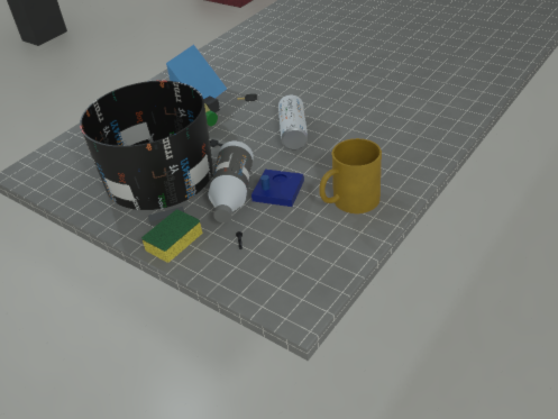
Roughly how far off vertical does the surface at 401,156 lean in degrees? 90
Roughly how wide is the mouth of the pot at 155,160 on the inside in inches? 8.7
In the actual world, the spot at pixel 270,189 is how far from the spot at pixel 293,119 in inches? 7.1
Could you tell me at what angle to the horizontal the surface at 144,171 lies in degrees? 87
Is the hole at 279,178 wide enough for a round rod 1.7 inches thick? nope
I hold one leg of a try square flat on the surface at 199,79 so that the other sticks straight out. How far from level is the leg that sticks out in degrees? 39
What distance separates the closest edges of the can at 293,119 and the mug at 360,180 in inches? 5.6
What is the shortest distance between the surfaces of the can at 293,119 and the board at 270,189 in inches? 3.2
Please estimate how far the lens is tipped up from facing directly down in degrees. 50
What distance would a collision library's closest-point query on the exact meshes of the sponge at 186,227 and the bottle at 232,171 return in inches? 1.0
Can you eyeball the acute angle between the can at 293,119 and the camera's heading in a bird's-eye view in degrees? 2
